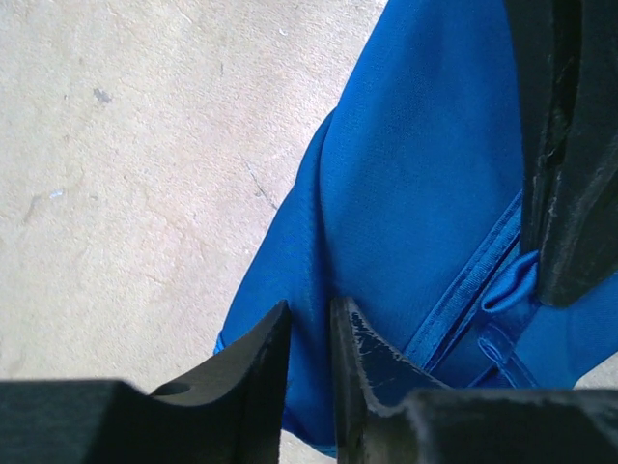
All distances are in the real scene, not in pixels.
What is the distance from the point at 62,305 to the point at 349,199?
0.520 ft

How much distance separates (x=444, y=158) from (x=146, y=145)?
5.05 inches

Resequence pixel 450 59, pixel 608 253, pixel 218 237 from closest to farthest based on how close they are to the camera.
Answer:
pixel 608 253 < pixel 450 59 < pixel 218 237

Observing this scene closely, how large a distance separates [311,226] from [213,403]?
8.8cm

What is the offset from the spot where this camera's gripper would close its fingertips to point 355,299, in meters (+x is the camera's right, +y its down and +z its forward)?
(0.014, -0.002, 0.000)

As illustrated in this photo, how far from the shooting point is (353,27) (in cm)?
15.3

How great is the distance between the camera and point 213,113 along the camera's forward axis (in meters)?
0.175

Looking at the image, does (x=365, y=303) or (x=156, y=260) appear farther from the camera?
(x=156, y=260)

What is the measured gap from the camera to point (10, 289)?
0.224 meters

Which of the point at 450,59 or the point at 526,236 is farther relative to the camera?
the point at 450,59

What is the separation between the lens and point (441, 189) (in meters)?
0.139

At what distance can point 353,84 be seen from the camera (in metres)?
0.141

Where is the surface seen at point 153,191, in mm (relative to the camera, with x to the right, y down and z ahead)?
(-69, -18, 188)

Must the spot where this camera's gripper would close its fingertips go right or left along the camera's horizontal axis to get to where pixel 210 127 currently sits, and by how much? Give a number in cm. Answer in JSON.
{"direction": "left", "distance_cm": 4.4}

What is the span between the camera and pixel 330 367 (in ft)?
0.461

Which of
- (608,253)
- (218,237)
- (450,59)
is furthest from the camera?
(218,237)

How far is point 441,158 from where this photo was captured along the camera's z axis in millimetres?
138

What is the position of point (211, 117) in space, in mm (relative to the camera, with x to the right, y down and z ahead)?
(-40, -47, 176)

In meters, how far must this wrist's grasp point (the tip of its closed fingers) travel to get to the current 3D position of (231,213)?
0.056

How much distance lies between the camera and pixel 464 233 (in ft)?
0.451

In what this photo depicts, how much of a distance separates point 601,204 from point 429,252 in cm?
6.1

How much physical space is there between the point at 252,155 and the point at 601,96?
4.93 inches

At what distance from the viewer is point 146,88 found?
187 millimetres

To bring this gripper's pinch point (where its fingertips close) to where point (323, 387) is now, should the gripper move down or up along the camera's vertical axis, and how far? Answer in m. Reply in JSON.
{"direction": "down", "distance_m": 0.026}

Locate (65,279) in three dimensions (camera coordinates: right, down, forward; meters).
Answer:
(-0.119, 0.023, 0.210)
